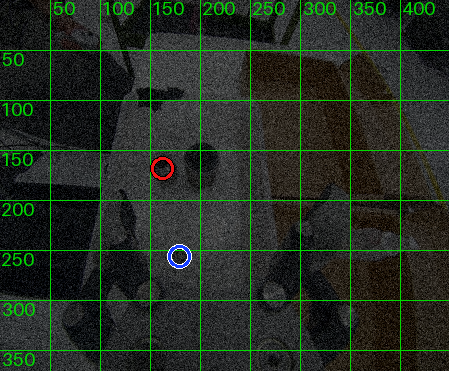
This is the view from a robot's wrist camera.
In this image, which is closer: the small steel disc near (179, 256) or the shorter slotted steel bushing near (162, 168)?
the small steel disc
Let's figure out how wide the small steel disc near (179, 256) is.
0.023 metres
